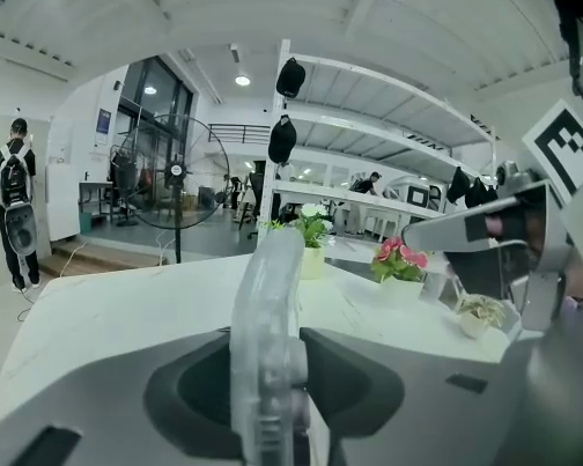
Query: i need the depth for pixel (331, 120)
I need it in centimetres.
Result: Around 92.1 centimetres
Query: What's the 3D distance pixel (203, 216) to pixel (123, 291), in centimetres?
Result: Around 100.1 centimetres
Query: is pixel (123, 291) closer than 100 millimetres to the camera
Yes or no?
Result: No
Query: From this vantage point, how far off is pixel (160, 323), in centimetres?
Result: Around 18.4 centimetres
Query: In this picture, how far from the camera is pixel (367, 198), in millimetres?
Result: Around 1040 millimetres
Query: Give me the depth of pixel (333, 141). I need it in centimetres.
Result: Around 127.0 centimetres
